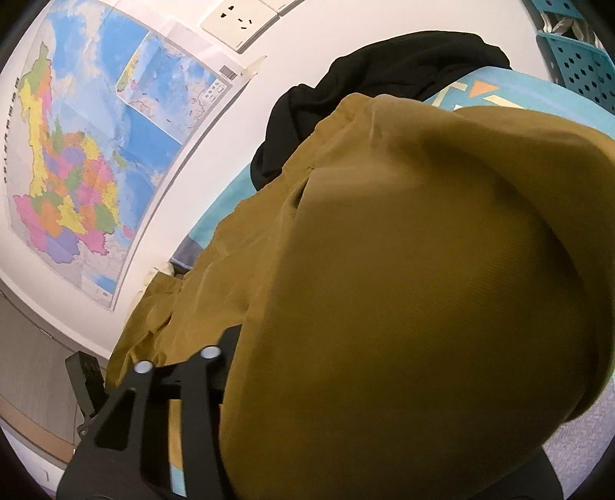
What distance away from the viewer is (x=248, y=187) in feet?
1.263

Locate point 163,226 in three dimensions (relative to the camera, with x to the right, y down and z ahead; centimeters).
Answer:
(-32.0, -4.8, 45.2)

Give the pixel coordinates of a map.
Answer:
(96, 135)

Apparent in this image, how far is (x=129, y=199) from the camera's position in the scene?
15.67 inches

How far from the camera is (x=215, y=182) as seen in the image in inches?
15.58

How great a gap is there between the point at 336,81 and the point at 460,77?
0.135 meters

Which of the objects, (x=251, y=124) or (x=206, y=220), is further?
(x=206, y=220)

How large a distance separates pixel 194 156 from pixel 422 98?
0.362 meters

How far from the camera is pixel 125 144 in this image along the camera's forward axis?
0.319 m

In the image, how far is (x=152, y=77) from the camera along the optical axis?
0.819 feet

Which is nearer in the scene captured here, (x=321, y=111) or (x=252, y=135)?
(x=321, y=111)

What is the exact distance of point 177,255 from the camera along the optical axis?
48.8 cm

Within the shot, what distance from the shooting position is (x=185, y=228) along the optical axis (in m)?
0.456

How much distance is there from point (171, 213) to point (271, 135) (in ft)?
1.028

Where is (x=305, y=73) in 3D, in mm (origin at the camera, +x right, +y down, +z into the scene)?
(-4, -261, 283)

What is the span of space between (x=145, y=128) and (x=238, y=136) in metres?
0.183

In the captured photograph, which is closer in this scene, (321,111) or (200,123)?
(321,111)

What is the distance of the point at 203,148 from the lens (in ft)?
1.156
